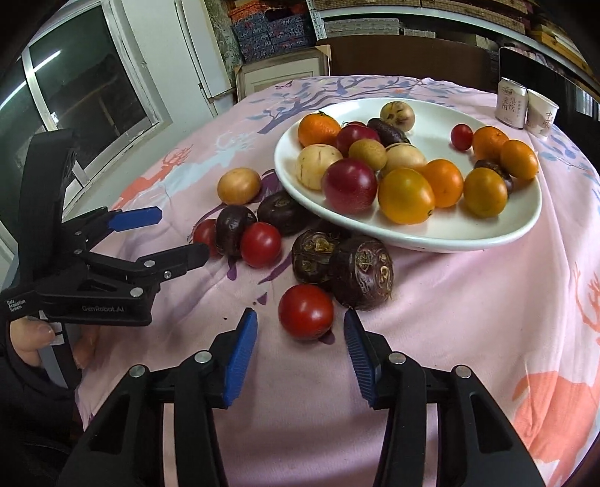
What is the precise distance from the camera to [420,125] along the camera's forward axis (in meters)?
0.229

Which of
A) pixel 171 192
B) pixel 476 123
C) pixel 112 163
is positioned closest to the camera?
pixel 476 123

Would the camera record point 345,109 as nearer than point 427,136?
No

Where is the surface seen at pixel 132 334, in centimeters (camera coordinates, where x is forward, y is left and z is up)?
(14.7, 14.1, -6.6)

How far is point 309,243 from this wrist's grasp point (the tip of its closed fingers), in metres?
0.046

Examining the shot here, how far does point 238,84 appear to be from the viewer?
1.163m

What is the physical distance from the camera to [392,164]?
0.517ft

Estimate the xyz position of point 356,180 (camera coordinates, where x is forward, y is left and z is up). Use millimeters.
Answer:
(138, -35, 47)

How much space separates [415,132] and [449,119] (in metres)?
0.056

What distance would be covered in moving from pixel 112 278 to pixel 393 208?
176 millimetres

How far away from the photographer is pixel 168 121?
1.011 meters

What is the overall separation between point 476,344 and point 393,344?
0.052 meters

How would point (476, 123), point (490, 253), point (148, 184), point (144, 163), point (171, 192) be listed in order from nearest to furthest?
point (490, 253), point (476, 123), point (171, 192), point (148, 184), point (144, 163)

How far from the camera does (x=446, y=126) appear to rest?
21.4 centimetres

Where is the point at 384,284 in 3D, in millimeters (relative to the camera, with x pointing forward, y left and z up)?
(110, -41, -15)

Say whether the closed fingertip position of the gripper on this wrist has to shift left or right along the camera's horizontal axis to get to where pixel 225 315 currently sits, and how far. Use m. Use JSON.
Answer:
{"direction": "left", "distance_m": 0.052}

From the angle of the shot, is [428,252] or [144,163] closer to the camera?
[428,252]

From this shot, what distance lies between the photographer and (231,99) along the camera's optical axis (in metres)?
1.271

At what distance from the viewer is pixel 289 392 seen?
0.353 feet

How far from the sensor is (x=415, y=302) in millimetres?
124

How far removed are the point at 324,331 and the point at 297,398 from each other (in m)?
0.039

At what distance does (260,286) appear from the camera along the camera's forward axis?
0.156 m

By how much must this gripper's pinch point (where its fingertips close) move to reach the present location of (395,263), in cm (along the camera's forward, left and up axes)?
(1.5, -6.1, 3.1)

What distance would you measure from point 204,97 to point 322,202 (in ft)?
4.828

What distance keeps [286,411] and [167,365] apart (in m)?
0.090

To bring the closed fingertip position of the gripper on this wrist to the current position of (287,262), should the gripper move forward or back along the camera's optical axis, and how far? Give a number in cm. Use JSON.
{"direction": "forward", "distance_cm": 3.5}

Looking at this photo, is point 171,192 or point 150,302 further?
point 171,192
